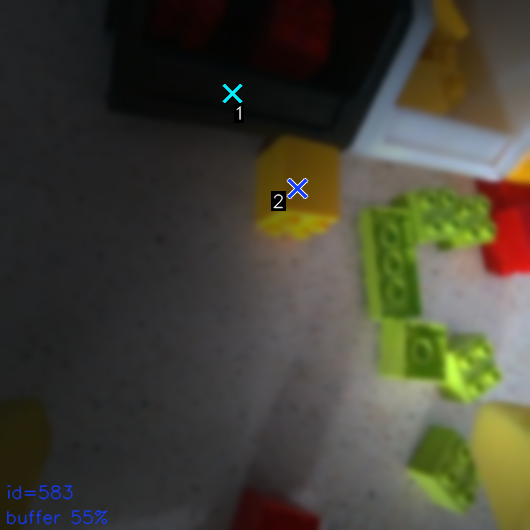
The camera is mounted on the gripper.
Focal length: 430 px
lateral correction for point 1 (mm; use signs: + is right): -13
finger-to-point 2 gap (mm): 131
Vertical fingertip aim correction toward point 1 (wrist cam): up
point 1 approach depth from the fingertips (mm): 134
